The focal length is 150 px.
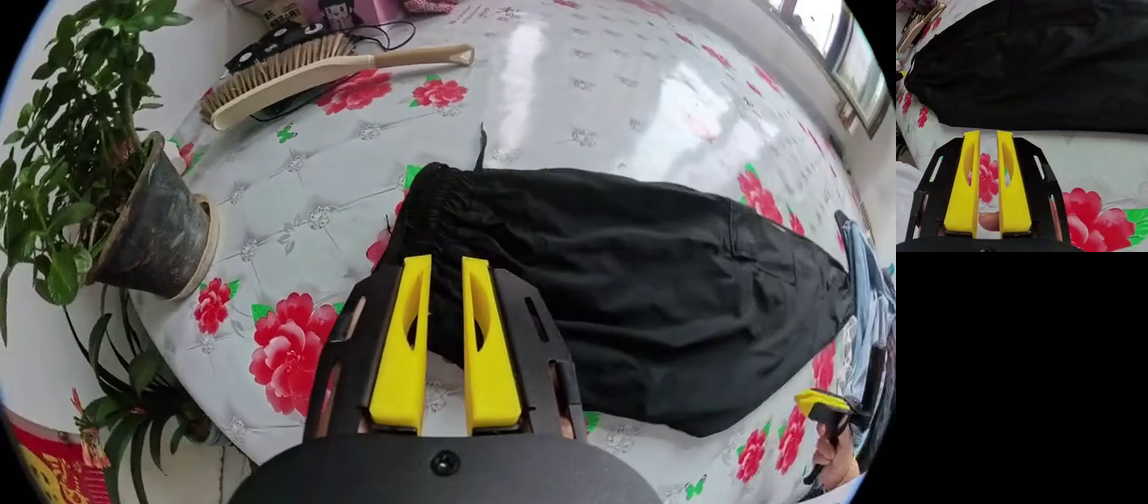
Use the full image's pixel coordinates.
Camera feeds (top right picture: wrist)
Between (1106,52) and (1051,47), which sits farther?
(1051,47)

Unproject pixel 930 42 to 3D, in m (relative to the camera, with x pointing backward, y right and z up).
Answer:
(-0.394, -0.277, 0.281)

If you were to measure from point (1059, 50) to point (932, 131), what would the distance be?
0.350 meters

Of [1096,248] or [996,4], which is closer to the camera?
[1096,248]

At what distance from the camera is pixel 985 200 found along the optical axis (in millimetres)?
221

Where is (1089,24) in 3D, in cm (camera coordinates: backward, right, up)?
(-17.2, 9.5, 13.1)

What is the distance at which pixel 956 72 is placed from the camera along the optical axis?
1.033 feet

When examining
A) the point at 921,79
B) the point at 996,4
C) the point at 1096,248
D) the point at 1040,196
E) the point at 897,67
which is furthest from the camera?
the point at 897,67

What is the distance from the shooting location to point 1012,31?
241mm

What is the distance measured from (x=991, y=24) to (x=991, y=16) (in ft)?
0.065

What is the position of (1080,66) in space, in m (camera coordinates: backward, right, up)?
(-0.173, 0.072, 0.070)

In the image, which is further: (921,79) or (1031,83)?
(921,79)

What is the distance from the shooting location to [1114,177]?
0.137m

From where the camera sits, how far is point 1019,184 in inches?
3.04

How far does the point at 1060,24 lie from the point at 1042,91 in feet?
0.343

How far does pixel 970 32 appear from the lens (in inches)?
12.00

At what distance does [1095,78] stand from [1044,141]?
0.095 m

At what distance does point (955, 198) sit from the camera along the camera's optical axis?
0.063 m

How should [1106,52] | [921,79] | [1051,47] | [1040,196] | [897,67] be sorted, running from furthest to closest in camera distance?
[897,67] → [921,79] → [1051,47] → [1106,52] → [1040,196]

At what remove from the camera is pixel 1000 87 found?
9.51 inches

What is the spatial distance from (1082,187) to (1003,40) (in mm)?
255

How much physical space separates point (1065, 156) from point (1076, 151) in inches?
0.55

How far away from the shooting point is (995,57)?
0.842 feet
